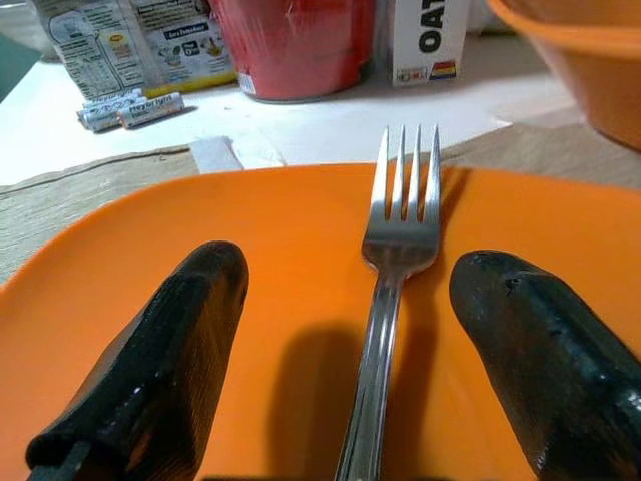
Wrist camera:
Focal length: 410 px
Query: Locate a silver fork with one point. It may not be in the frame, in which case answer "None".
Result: column 392, row 291
